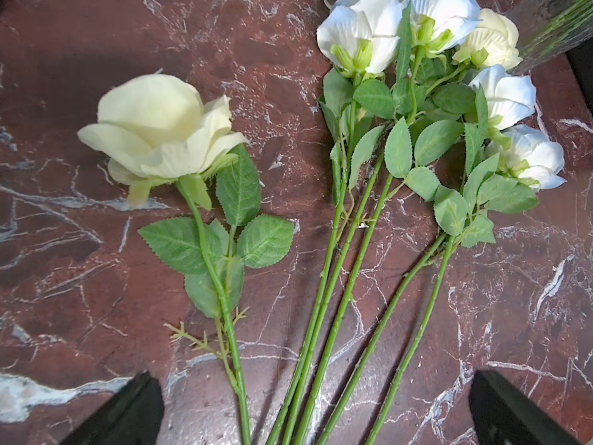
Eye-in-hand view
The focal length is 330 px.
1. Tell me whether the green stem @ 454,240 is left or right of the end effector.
right
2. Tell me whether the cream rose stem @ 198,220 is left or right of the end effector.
left
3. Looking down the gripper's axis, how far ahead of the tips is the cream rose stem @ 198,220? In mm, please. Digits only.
131
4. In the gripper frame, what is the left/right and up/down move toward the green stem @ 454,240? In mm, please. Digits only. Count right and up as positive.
141, -97
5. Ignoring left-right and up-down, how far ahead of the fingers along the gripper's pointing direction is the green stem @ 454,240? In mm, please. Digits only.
217
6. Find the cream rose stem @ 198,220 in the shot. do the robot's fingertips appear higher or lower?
lower
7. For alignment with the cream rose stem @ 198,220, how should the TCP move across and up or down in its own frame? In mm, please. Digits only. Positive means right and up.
-80, -24
